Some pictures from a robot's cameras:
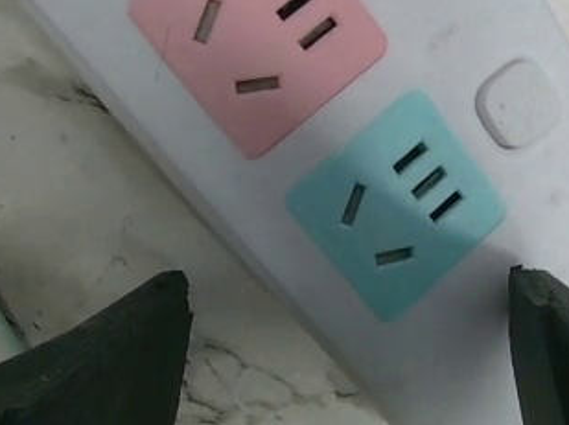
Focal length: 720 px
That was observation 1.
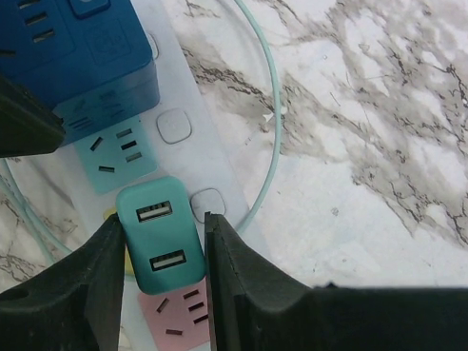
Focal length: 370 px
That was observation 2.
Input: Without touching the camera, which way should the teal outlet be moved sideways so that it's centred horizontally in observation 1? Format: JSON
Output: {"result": "left"}
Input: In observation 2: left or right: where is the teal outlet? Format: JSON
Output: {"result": "left"}
